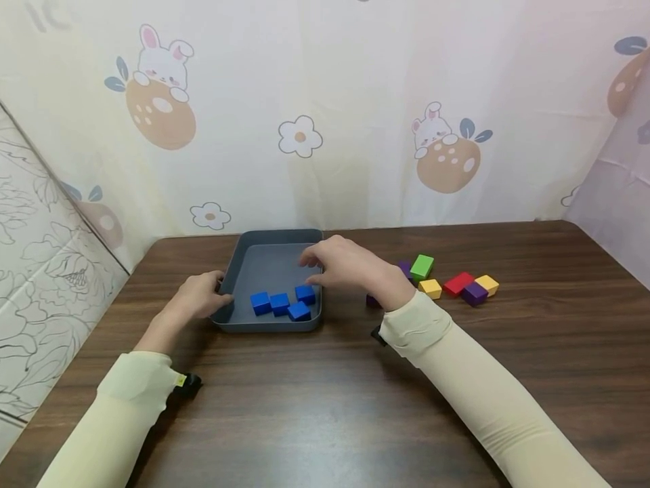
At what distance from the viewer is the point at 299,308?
1.767ft

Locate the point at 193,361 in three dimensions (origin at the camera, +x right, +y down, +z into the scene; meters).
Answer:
(-0.207, 0.206, 0.502)

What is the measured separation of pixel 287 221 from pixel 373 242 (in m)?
0.21

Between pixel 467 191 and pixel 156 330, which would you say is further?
pixel 467 191

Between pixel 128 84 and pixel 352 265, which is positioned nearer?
pixel 352 265

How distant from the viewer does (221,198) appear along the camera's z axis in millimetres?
699

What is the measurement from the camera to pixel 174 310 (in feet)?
1.51

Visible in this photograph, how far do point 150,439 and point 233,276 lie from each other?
0.31m

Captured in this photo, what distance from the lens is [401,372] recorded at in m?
0.47

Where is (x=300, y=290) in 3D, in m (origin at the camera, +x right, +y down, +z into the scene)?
(-0.045, 0.092, 0.571)

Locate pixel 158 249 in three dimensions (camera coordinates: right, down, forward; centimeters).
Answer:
(-38.9, 1.5, 74.5)

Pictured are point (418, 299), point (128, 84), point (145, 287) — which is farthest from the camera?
point (145, 287)

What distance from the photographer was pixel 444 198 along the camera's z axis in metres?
0.70

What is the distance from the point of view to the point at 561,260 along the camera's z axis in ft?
2.06

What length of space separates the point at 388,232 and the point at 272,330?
1.195ft

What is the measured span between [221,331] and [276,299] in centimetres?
11.4

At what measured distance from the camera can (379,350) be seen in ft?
1.64

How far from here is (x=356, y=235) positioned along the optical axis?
0.74 metres

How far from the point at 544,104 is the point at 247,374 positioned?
71.7cm

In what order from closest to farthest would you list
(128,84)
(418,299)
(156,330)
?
(418,299)
(156,330)
(128,84)

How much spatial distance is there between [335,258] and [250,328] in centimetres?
22.5

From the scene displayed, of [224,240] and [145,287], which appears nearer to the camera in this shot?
[145,287]

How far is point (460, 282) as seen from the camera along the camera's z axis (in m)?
0.58
